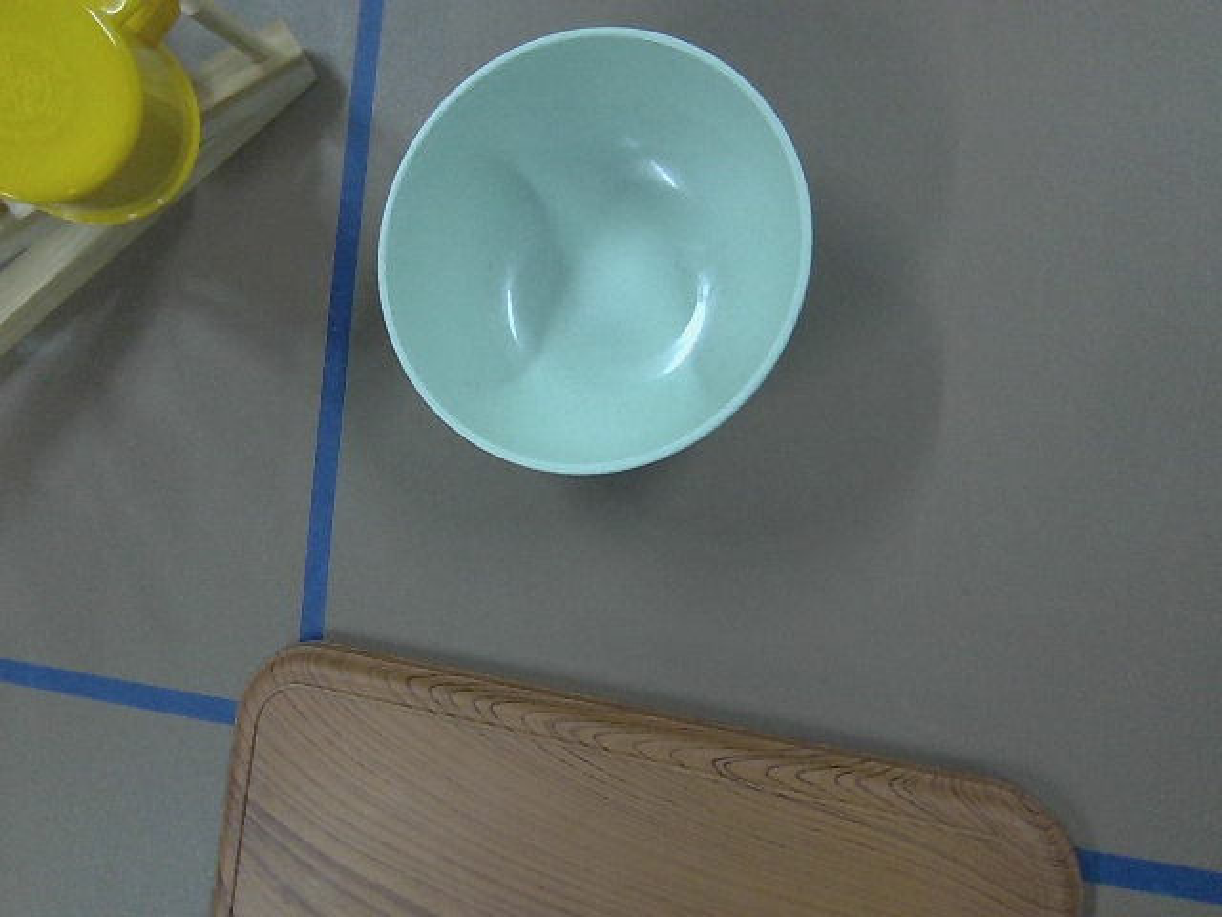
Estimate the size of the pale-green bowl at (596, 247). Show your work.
Physical span ≈ 13.4 cm
Edge pixels: (435, 410), (755, 90)
Apparent span = √((755 - 435)² + (410 - 90)²) = 453 px
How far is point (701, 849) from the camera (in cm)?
29.6
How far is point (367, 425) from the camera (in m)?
0.345
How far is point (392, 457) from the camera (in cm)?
34.2
